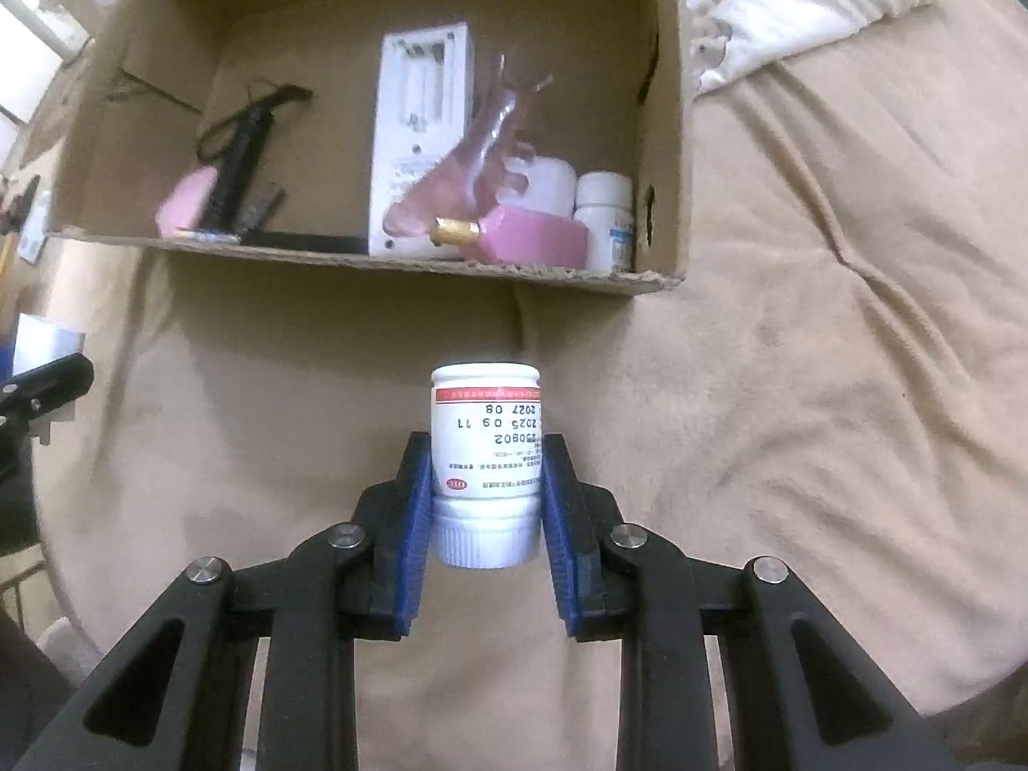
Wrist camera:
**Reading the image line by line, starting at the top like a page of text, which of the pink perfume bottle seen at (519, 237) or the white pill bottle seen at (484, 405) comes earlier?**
the pink perfume bottle

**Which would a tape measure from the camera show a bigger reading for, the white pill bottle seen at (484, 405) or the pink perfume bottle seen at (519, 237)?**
the pink perfume bottle

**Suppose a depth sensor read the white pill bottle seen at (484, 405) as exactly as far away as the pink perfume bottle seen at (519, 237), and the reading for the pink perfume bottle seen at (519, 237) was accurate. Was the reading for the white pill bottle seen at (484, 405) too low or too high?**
too high

